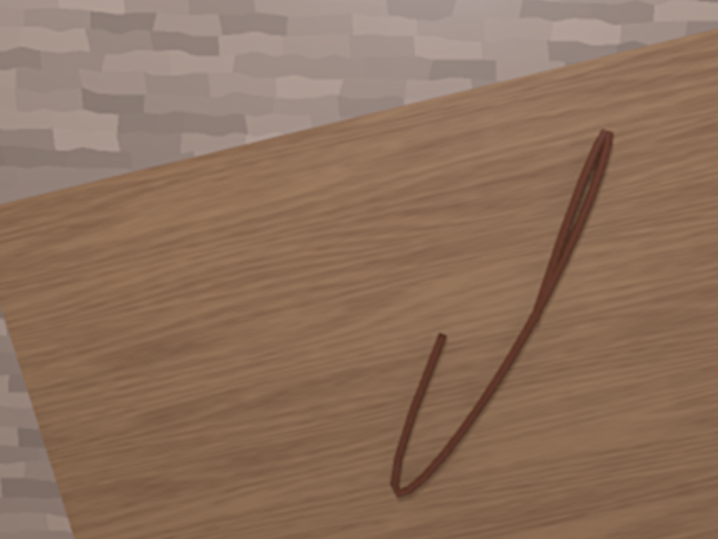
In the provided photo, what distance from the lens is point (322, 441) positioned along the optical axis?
0.437m

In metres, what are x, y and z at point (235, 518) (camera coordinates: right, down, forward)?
(-0.075, 0.157, 0.456)

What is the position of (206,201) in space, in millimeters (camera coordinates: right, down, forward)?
(-89, -42, 429)

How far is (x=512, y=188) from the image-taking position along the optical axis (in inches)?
15.32

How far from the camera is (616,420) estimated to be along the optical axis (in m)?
0.397

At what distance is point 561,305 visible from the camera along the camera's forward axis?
15.49 inches

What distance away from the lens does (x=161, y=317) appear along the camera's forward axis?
1.462ft

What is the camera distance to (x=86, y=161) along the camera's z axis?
441 mm

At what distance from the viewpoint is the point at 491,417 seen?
1.354ft

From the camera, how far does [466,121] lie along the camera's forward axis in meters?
0.389

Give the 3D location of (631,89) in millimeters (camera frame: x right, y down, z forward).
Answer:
(158, -105, 367)

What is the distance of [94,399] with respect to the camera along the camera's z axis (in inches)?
18.21
